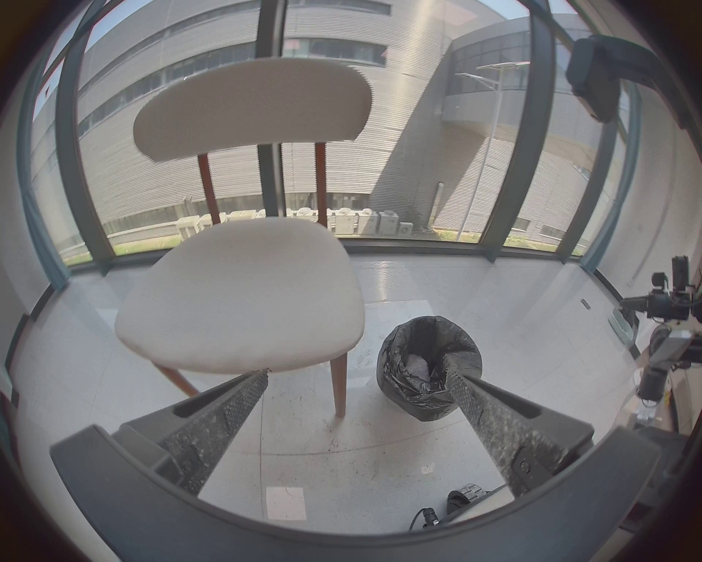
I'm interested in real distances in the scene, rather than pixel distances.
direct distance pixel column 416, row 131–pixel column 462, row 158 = 0.33 metres.
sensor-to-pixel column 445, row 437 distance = 0.44 metres.
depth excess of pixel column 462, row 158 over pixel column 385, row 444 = 0.47 metres.
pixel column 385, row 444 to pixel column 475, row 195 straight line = 1.42 metres.
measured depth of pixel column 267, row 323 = 0.20 metres.
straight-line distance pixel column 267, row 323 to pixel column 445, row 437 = 0.62 metres.
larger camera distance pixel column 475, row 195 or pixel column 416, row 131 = Pixel column 475, row 195.
